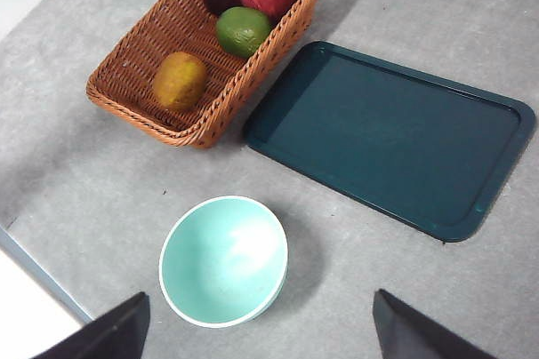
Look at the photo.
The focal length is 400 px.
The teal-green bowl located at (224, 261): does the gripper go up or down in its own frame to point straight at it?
down
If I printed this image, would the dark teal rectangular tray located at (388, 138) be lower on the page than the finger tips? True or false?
False
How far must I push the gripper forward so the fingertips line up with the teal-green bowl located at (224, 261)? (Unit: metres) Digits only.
0.257
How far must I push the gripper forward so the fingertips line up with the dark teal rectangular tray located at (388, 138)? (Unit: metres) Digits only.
0.309
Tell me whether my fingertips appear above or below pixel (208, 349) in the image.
Above
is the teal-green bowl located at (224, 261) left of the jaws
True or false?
True
